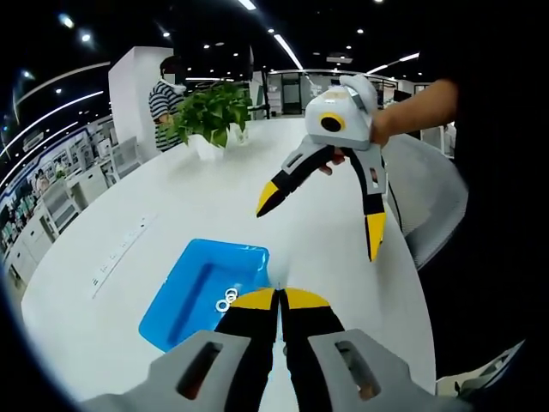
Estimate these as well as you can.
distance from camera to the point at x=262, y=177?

The distance from the camera to the point at x=262, y=177 comes out to 533 mm.

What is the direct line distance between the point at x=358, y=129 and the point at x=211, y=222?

Taking depth into account, the point at x=358, y=129 and the point at x=211, y=222 are 325 mm apart.

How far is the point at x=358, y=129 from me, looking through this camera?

From the viewpoint of this photo, the point at x=358, y=129 is 163 mm away.

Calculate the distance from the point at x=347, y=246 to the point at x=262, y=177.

The direct distance between the point at x=347, y=246 and the point at x=262, y=177 works out to 335 mm.

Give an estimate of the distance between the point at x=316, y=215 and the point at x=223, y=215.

The point at x=223, y=215 lies at a distance from the point at x=316, y=215 of about 198 mm.

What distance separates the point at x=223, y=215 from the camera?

The point at x=223, y=215 sits 384 mm from the camera.

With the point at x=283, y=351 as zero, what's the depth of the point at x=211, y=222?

The point at x=211, y=222 is more remote from the camera than the point at x=283, y=351 by 209 mm.

